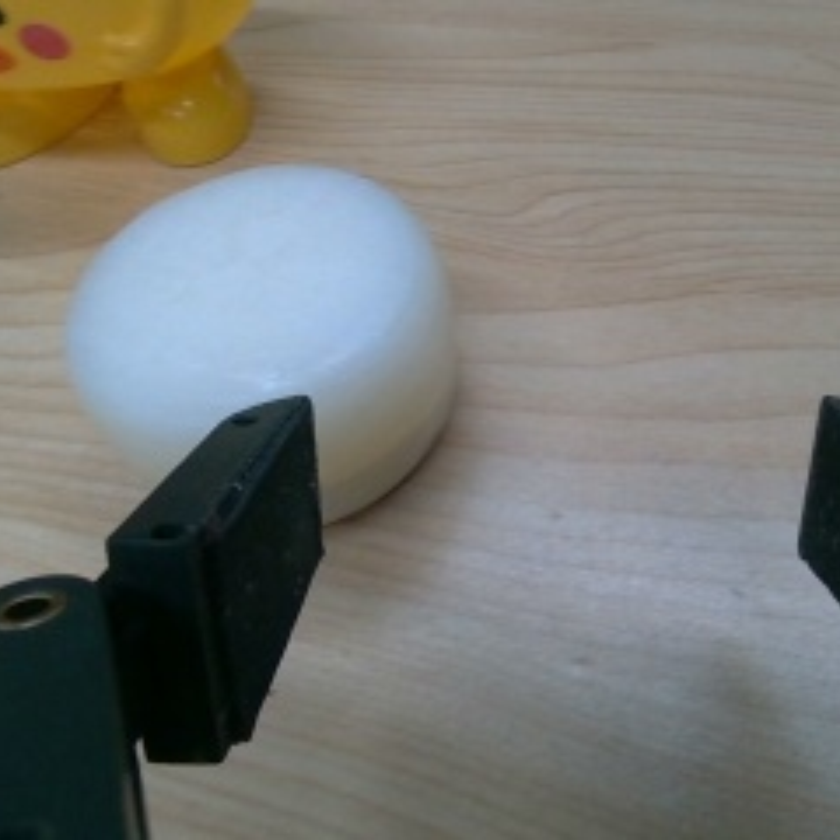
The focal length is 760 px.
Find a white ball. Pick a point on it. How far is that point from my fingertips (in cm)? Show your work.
Where the fingertips would meet: at (559, 464), depth ≈ 11.2 cm
White ball: at (267, 295), depth ≈ 12.3 cm
Forward = object depth - fingertip depth = 12.3 - 11.2 = 1.1 cm
Right of the fingertips ≈ -4.6 cm
Down from the fingertips ≈ -2.7 cm
Straight-line distance = √(forward² + right² + down²) = √(1.1² + (-4.6)² + (-2.7)²) = 5.4 cm
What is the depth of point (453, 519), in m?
0.139
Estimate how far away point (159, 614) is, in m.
0.066
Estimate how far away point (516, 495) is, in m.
0.141
